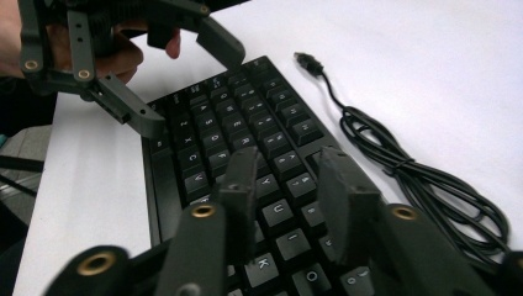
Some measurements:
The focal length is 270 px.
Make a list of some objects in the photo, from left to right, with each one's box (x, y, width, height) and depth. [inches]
- black keyboard: [142, 57, 232, 239], 8.1 in
- coiled black USB cable: [295, 53, 214, 216], 5.4 in

